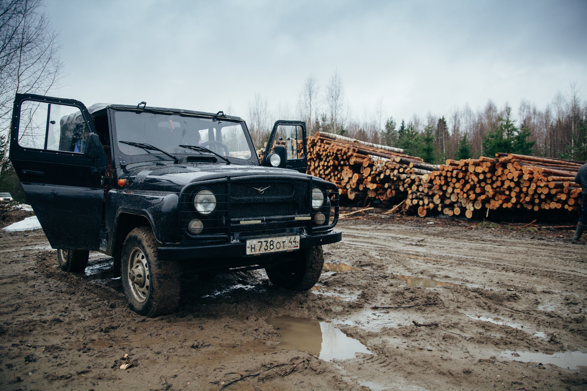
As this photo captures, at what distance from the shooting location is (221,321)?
3279mm

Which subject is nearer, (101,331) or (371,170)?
(101,331)

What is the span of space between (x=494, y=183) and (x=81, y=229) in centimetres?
947

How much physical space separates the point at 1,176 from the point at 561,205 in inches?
651

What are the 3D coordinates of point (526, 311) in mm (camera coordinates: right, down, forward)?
(2278, 1136, 3553)

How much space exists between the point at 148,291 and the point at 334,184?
2.04 metres

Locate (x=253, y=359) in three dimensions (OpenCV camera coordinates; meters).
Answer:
(-0.28, 1.15, 2.56)

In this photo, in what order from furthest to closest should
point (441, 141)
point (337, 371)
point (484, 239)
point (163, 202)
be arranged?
point (441, 141)
point (484, 239)
point (163, 202)
point (337, 371)

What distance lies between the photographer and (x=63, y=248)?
3.90 metres

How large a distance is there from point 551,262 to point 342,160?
8.43 meters

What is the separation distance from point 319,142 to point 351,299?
36.6 ft

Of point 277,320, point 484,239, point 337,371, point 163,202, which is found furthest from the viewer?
point 484,239

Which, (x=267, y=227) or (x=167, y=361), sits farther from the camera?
(x=267, y=227)

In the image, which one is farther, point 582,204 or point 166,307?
point 582,204

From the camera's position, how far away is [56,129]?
13.3ft

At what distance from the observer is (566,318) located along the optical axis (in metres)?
3.37

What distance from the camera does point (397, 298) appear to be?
3.96 meters

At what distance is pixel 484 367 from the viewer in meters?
2.47

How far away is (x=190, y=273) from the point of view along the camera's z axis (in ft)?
10.7

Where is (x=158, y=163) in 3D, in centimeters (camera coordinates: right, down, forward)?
(-140, -33, 378)

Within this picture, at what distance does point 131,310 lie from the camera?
135 inches

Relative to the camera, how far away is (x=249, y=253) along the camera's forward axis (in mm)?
3053

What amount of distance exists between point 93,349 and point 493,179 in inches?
385
